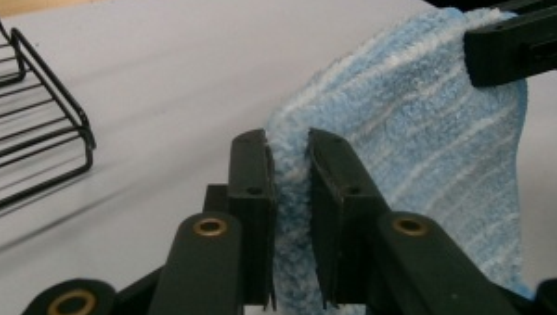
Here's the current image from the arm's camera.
**What distance is the spot at 487,134 from the camera at? (Unit: inches) Leave out the unit.**
6.5

**Roughly how far is the spot at 401,43 from the spot at 138,76 in the actual scene? (Unit: inches) Leave out the unit.**
9.2

**Looking at this photo, what's the depth of the blue cloth near 418,141? (Unit: inches) Leave out the unit.**
5.6

**What's the distance between the spot at 336,239 and the blue cloth near 418,141? (Unit: inches) Leave out the unit.**
3.1

**Work out how far the spot at 106,34 is from the spot at 357,95. (Unit: inches) Leave out the unit.**
11.9

